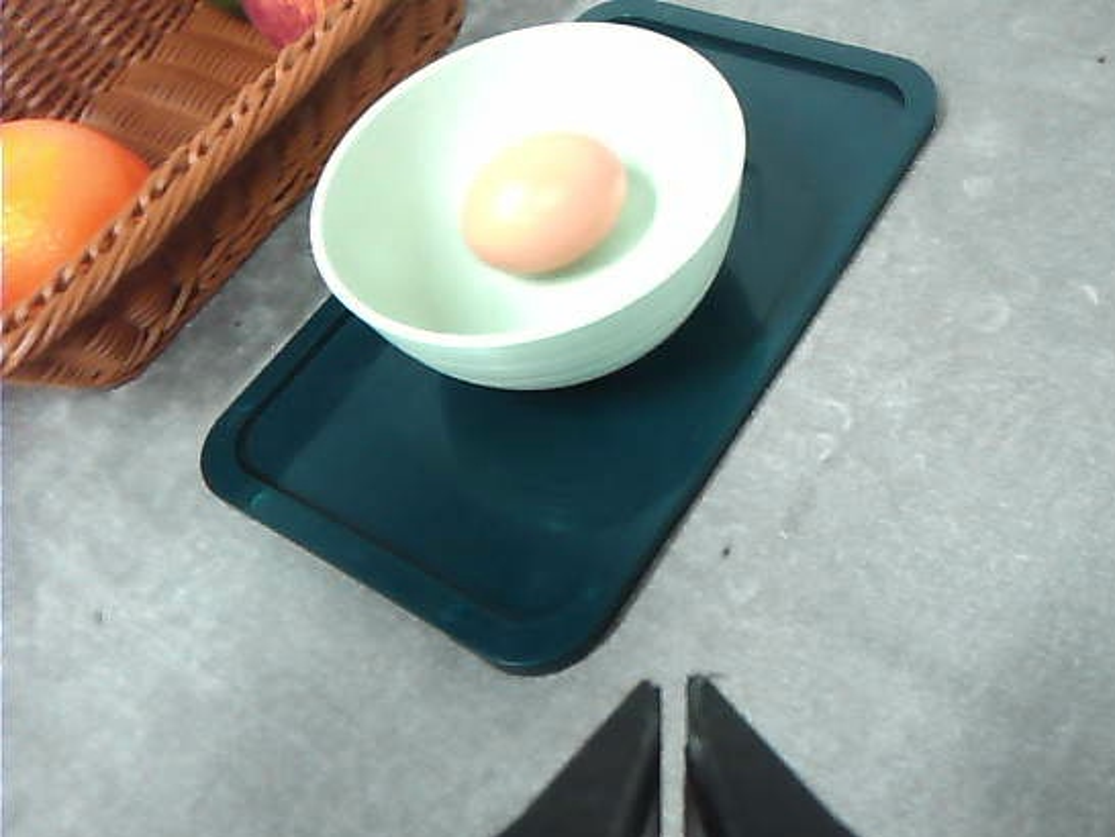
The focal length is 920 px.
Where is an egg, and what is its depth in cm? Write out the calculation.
Location: (542, 205)
Edges: (486, 260), (601, 145)
Size in the image = √((601 − 486)² + (260 − 145)²) = 163 px
True size ≈ 5.4 cm
Distance from the camera = focal length × true size / size in the image = 920 × 5.4 / 163 = 30.5 cm
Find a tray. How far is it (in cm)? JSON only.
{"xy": [511, 515], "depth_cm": 28.8}
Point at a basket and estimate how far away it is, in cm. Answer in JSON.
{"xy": [233, 117], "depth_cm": 31.3}
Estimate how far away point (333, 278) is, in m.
0.267
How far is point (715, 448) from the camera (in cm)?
28.5
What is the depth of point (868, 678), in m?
0.250
